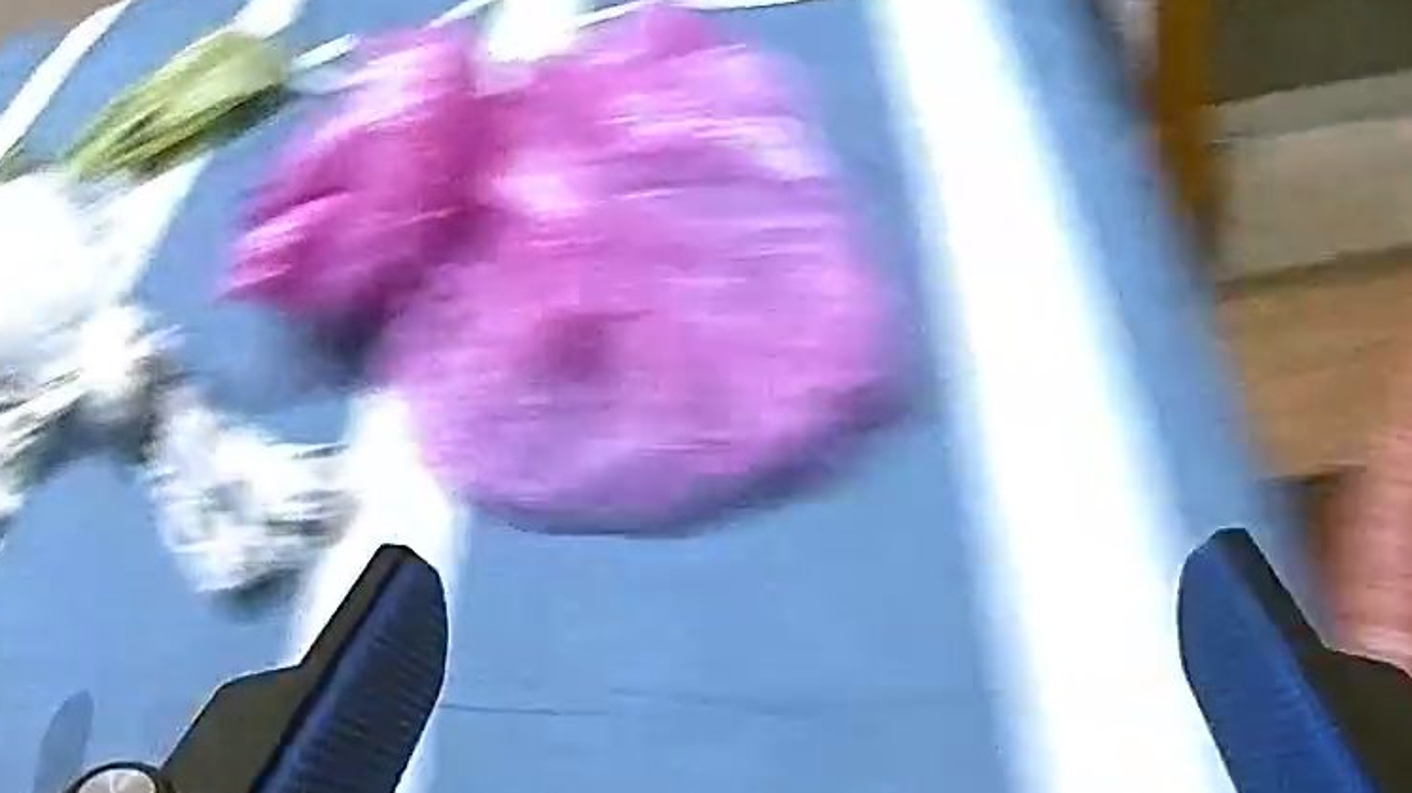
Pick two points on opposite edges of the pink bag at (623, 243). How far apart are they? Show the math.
Actual size ~ 11.9 cm
Edge pixels: (425, 461), (782, 69)
Size in the image = sqrt((782 - 425)**2 + (461 - 69)**2) = 530 px
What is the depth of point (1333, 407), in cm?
114.1
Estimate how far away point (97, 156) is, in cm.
34.8
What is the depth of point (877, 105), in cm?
30.9
